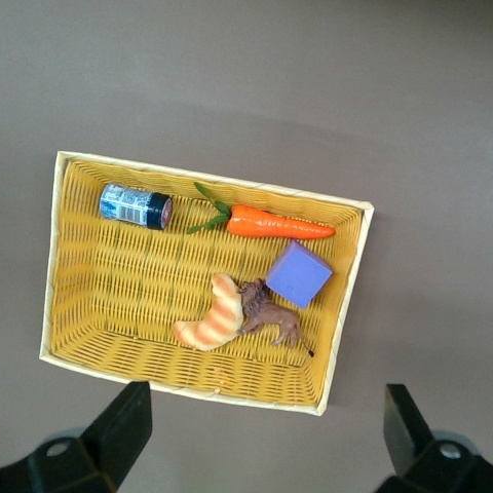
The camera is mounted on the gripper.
distance the carrot at (249, 221) to the yellow basket at (123, 279): 20.6 cm.
measured depth of the yellow basket: 56.6 cm.
breadth of the yellow basket: 38.2 cm.
the carrot at (249, 221) depth (from camera): 52.3 cm.
